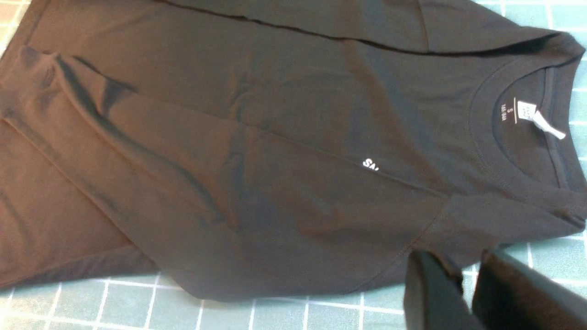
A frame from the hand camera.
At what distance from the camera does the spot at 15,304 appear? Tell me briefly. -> Roughly 406 mm.
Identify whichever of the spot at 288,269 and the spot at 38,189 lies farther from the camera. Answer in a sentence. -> The spot at 38,189 is further away.
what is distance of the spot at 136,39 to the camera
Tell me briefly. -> Looks like 527 mm.
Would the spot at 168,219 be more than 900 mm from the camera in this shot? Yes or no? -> No.
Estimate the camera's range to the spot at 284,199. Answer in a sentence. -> It's 417 mm away.
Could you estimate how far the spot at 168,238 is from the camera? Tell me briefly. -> Roughly 412 mm from the viewpoint.
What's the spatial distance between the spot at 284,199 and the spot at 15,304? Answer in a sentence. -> I get 281 mm.
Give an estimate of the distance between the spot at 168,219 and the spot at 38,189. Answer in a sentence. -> The distance is about 157 mm.
